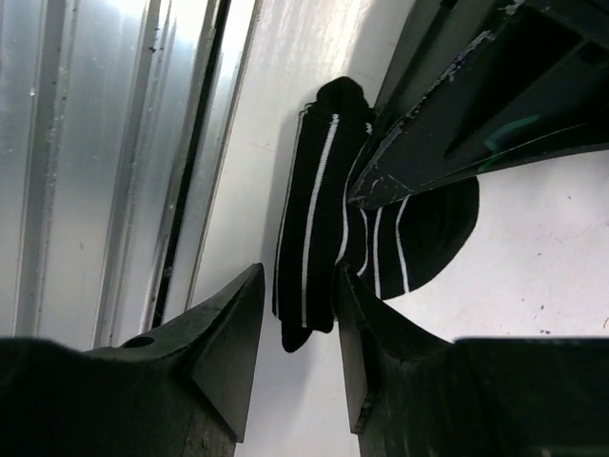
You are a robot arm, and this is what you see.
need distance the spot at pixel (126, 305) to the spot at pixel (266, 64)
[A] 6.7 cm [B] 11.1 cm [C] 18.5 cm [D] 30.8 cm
[B]
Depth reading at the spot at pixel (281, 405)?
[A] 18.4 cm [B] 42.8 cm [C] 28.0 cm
[A]
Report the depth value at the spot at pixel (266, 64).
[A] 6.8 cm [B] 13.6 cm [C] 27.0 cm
[B]
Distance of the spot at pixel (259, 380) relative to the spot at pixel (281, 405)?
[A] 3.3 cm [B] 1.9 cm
[B]
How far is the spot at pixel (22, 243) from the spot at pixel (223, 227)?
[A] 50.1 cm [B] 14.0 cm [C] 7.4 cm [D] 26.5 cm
[C]
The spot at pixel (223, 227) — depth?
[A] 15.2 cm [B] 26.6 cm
[A]
